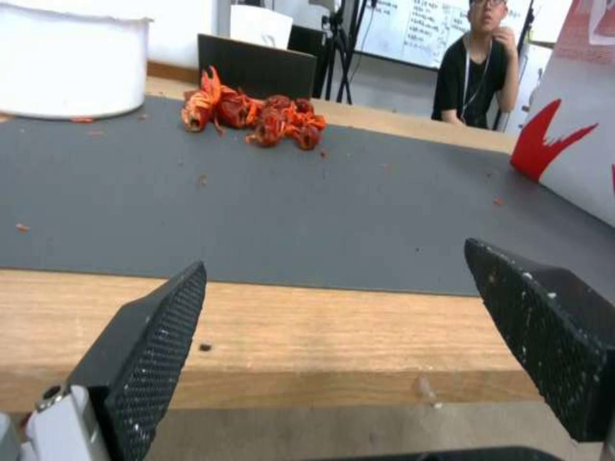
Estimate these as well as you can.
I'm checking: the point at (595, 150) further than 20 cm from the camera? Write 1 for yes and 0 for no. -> 1
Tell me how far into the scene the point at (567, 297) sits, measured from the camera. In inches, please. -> Around 3.1 in
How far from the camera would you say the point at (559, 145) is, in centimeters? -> Around 45.8 cm
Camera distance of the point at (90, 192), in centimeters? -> Around 25.0 cm
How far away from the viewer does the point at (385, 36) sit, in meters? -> Around 2.552 m
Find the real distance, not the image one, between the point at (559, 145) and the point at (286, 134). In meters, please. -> Around 0.404 m
